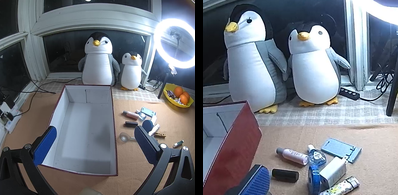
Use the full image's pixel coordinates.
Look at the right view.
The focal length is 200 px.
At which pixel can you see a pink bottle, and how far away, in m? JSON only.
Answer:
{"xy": [292, 156], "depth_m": 0.380}

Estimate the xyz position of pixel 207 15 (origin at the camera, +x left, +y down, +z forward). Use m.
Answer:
(0.346, -0.285, 0.597)

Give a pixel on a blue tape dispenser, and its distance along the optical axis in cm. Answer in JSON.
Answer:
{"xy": [314, 180], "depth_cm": 29.3}

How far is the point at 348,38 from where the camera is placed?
50.2 centimetres

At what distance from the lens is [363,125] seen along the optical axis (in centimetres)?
42.9

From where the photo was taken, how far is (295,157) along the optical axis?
37.7 cm

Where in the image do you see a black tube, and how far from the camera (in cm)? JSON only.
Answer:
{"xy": [285, 175], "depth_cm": 35.0}

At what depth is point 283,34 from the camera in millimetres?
579

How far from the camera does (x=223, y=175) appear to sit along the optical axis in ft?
0.991

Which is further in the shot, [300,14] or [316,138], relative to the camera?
[300,14]

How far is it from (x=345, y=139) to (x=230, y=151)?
9.35 inches

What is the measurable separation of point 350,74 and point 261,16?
30.5cm

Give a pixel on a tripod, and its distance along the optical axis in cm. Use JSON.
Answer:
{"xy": [397, 72], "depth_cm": 41.1}

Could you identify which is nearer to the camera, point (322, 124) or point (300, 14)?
point (322, 124)

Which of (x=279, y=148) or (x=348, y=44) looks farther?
(x=348, y=44)

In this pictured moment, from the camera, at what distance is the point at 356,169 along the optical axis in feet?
1.104

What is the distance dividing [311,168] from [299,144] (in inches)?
4.68

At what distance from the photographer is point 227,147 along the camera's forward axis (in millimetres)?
328

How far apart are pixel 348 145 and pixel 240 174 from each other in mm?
228

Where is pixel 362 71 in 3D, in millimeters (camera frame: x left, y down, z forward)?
(-172, -76, 530)

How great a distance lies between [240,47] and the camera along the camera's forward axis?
48.8 cm
